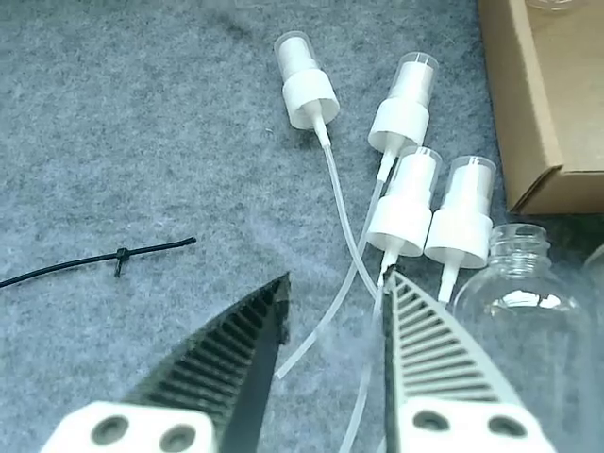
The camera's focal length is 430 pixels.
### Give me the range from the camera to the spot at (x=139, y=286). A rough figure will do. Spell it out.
One hundred eighty-seven millimetres

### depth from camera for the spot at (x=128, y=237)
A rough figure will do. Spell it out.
One hundred ninety-six millimetres

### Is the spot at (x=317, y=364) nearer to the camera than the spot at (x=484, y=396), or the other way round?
The spot at (x=484, y=396)

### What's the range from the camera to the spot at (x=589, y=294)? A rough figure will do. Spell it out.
One hundred sixty millimetres

